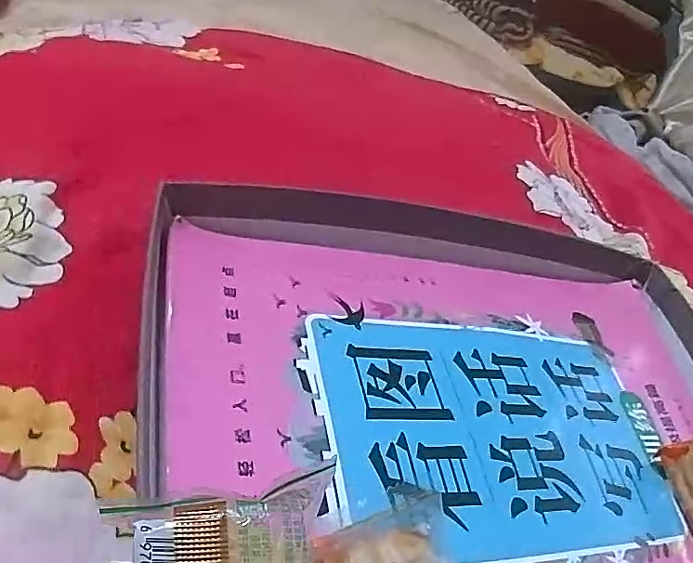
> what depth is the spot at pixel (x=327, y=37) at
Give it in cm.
Approximately 66.3 cm.
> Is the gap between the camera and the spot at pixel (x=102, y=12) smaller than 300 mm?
No
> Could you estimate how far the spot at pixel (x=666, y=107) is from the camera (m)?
Maybe 1.514 m.
